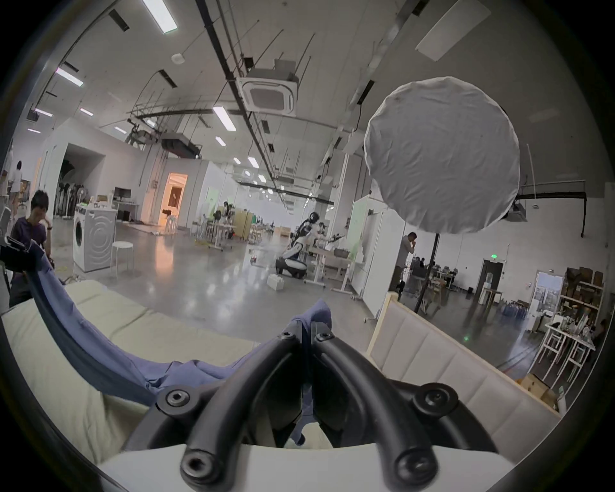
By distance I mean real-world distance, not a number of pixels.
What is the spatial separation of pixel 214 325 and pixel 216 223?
469.2 cm

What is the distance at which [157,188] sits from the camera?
546.1cm

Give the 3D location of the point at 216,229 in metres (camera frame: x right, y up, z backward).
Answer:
(-3.044, 0.568, -5.573)

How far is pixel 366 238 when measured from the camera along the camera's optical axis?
3826 mm

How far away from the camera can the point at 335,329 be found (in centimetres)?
206.0

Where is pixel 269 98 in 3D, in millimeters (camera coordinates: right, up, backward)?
(-672, 2566, -2436)

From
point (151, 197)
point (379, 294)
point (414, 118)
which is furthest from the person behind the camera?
point (151, 197)

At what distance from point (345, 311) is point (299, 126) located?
6137 mm

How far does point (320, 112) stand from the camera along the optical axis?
4751 mm

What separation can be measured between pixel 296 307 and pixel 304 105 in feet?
18.521

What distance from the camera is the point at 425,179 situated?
74.6 cm

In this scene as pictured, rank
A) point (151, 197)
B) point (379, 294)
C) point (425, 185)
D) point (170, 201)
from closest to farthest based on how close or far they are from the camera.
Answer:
point (425, 185) < point (379, 294) < point (151, 197) < point (170, 201)

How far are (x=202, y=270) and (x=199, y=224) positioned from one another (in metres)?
3.661

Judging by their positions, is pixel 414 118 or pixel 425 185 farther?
pixel 425 185

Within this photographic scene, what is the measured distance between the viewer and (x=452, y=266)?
650.1cm

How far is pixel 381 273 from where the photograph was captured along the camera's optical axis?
2.738 m

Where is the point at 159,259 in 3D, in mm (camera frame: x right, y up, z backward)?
(-2923, -264, -2808)

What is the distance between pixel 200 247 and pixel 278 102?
4.176 metres

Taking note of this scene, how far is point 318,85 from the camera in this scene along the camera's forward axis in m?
3.592

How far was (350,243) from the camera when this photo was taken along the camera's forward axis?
405.9 centimetres

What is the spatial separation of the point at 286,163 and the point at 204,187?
11.309ft

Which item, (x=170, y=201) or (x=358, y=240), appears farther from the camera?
(x=170, y=201)
